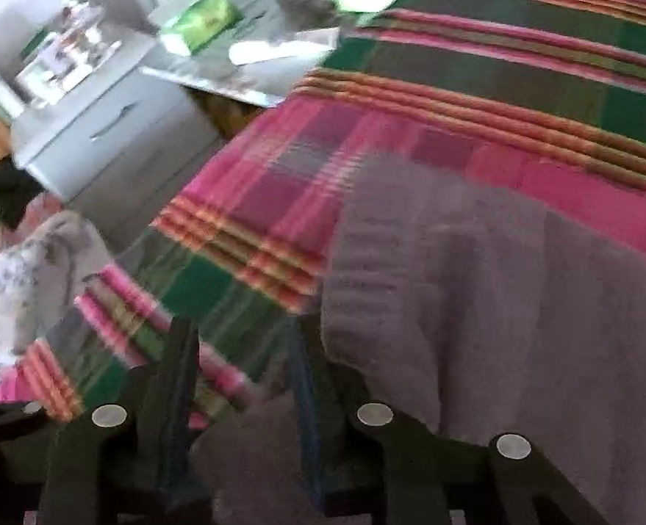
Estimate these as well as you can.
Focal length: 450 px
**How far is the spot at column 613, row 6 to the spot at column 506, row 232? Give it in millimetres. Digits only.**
224

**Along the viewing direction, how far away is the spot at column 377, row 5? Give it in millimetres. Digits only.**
552

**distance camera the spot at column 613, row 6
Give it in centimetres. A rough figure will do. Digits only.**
24

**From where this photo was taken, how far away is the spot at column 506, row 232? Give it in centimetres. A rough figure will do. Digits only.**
18

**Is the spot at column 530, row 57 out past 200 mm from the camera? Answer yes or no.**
yes

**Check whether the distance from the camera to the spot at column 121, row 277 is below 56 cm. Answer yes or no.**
yes

